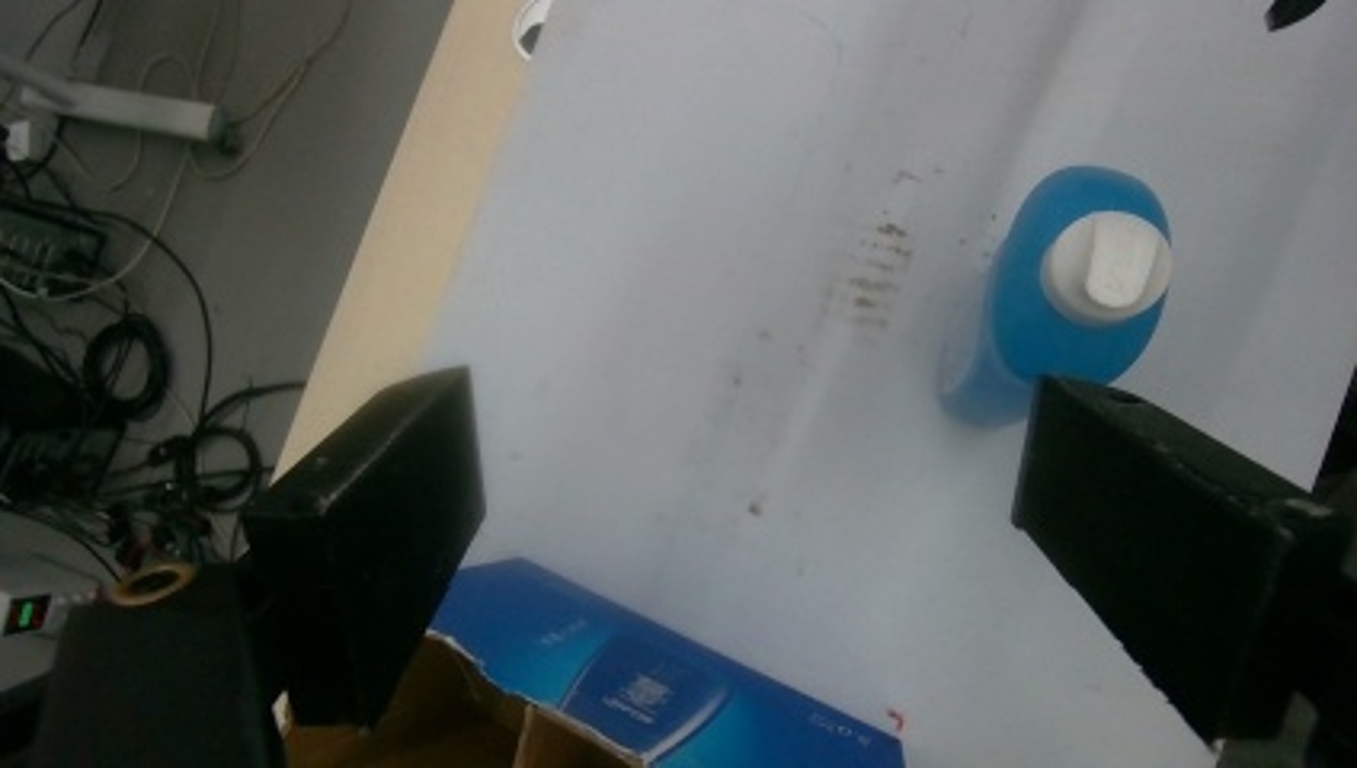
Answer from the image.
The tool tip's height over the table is 30.0 centimetres.
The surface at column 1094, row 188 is 16.5 centimetres above the table.
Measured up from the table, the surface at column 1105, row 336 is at 16.9 centimetres.
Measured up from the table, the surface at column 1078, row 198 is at 16.8 centimetres.
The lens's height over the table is 41.2 centimetres.
